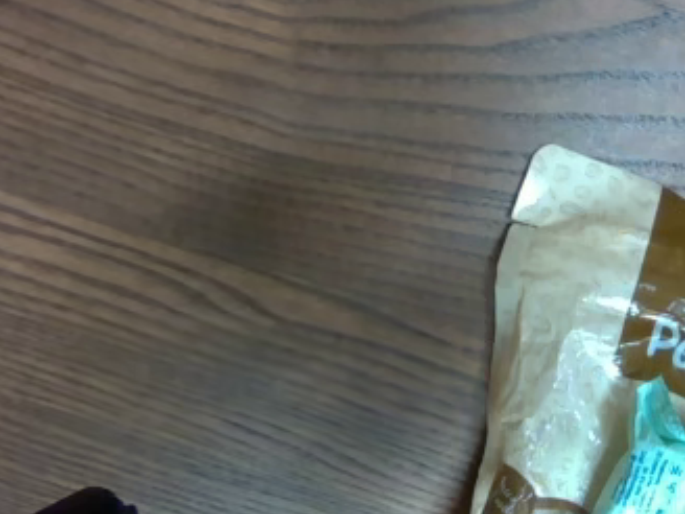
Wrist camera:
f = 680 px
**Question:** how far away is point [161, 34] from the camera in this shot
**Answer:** around 234 mm

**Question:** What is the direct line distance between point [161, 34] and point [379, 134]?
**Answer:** around 77 mm

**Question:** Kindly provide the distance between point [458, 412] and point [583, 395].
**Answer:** around 52 mm

